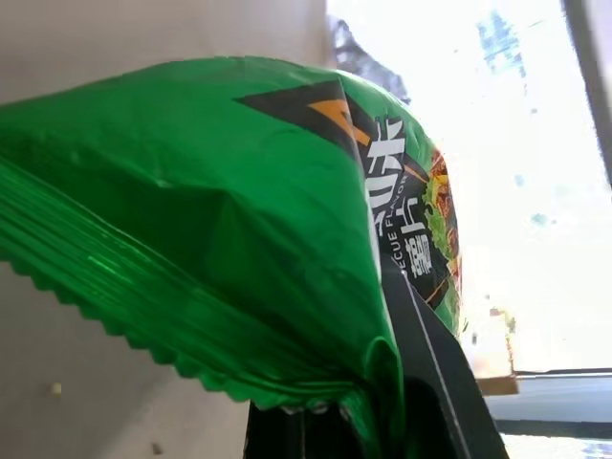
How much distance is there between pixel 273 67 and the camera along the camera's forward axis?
78 mm

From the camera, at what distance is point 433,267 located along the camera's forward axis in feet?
0.392

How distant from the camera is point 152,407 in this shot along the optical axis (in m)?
0.122

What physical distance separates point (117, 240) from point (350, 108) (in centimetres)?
5.8

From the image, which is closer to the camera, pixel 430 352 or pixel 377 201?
pixel 430 352

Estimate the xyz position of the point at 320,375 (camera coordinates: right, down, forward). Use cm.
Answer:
(0.3, 2.4, 6.2)

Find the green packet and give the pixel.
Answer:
(220,219)

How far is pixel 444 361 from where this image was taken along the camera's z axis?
0.210ft

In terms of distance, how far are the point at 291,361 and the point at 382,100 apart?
70 millimetres

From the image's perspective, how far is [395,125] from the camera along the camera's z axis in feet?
0.337

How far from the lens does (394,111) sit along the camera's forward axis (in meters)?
0.102

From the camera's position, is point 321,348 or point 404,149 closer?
point 321,348

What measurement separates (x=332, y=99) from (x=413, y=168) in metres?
0.046

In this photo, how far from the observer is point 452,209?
13.3 centimetres

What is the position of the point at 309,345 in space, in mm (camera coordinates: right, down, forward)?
(1, 19, 62)

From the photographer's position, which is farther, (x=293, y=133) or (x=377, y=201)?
(x=377, y=201)

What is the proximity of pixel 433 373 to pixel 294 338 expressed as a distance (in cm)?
2.4

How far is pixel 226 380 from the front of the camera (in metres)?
0.061
